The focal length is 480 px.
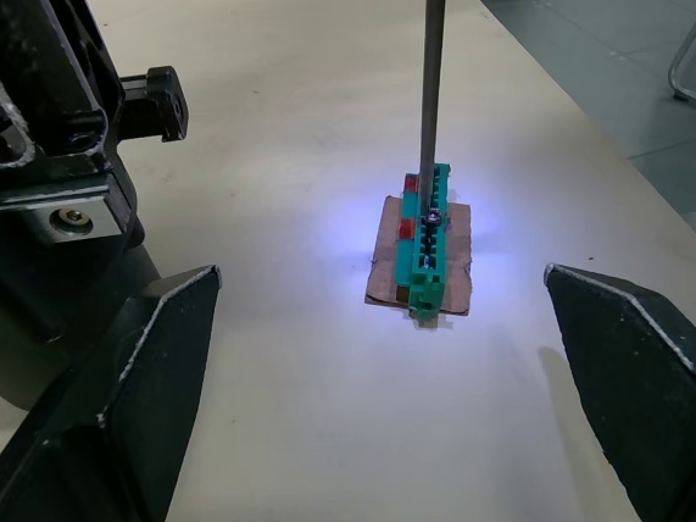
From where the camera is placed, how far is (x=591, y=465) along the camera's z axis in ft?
0.319

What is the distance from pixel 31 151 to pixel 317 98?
13.7cm

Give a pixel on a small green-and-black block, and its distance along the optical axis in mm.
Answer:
[427,246], 122 mm

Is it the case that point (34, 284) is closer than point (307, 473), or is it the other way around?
point (34, 284)

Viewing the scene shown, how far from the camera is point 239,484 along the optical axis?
0.325 feet

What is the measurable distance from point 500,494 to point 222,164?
0.132m

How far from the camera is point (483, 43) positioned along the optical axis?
0.707ft

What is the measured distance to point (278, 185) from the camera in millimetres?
159

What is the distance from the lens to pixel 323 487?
98mm

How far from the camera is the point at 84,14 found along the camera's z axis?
0.071 metres

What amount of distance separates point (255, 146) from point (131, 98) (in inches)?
3.39

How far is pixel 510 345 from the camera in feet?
0.378

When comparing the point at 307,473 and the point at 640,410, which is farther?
the point at 307,473

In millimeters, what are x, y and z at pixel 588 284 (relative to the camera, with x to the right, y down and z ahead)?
(43, 4, 86)

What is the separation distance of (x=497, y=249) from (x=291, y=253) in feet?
0.193

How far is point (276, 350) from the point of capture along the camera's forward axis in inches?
4.66

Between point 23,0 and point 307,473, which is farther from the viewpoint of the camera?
point 307,473

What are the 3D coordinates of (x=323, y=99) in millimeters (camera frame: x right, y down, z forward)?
(-10, -65, 191)
